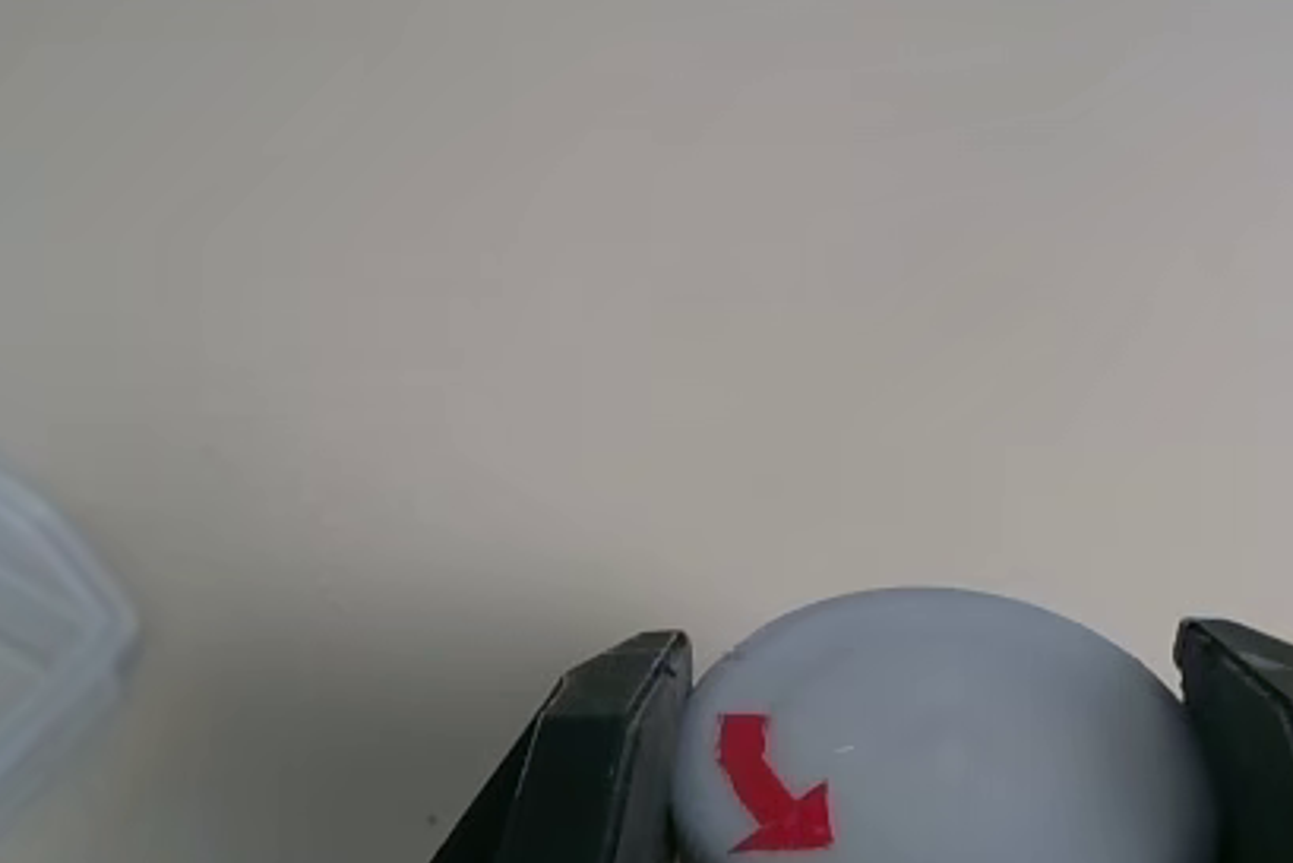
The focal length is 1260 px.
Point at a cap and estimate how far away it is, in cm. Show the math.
Pixel: (940, 810)
Endpoints: (674, 812), (1212, 812)
Size in the image = 1212 − 674 = 538 px
Actual size ≈ 4.6 cm
Depth = focal length × actual size / size in the image = 1260 × 4.6 / 538 = 10.8 cm
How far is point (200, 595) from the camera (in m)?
0.20
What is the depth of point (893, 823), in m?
0.10
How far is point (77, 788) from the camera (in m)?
0.18
